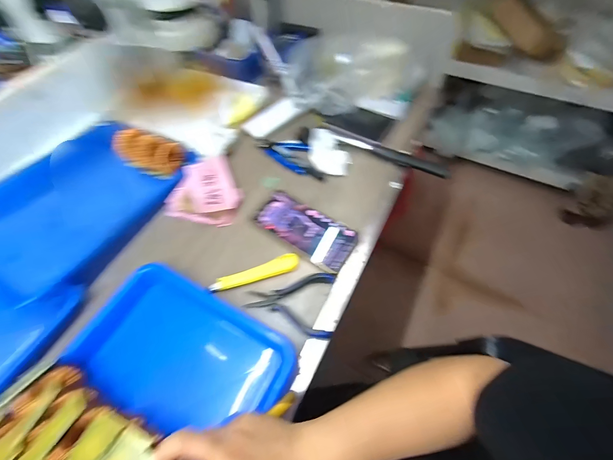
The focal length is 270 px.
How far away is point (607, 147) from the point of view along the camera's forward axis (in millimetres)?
996

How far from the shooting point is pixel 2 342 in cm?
33.5

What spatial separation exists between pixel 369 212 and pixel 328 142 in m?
0.149

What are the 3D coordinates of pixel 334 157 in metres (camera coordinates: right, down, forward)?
(0.048, -0.127, 0.467)

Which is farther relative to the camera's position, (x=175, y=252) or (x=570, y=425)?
(x=175, y=252)

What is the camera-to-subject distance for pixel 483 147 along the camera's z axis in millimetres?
1222

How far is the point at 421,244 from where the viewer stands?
3.627ft

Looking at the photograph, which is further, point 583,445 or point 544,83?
point 544,83

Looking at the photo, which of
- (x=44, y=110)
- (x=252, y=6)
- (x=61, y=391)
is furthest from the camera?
(x=252, y=6)

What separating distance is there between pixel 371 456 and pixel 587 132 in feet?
4.547

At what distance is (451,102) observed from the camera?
1187 millimetres

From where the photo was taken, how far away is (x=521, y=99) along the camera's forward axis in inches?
41.42

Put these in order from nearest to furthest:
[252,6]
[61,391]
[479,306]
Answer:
[61,391]
[252,6]
[479,306]

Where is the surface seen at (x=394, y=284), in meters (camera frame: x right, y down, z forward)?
(0.357, 0.220, 1.085)

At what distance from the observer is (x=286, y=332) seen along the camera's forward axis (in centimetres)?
34.2

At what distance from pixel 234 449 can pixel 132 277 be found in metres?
0.263

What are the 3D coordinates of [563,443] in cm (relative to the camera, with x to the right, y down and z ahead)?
(23.4, 19.4, 24.4)

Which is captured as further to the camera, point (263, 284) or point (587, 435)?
point (263, 284)

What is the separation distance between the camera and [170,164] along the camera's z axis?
44.8cm

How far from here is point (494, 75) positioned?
1047 millimetres

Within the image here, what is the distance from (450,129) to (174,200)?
50.01 inches

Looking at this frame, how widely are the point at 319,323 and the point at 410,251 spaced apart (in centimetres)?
86.9

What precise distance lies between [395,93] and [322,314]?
1.440ft
